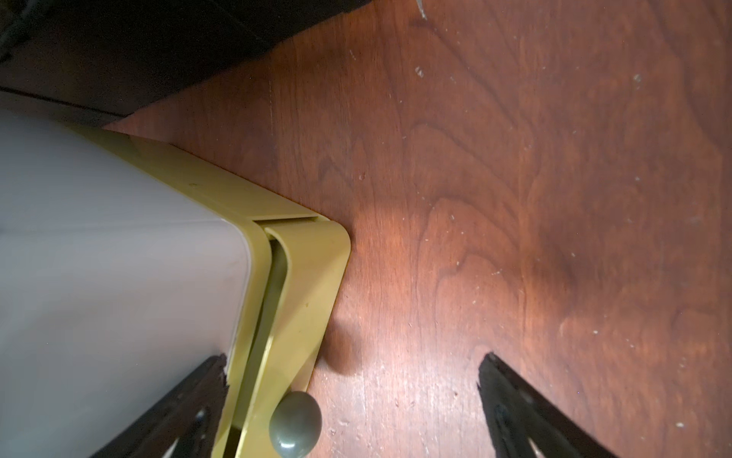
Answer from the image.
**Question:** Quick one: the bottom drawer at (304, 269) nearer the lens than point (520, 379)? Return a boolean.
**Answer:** False

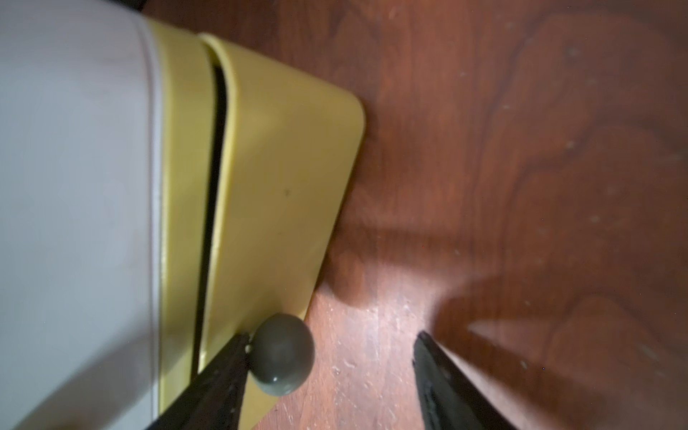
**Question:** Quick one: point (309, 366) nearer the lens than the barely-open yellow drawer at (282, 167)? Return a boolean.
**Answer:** False

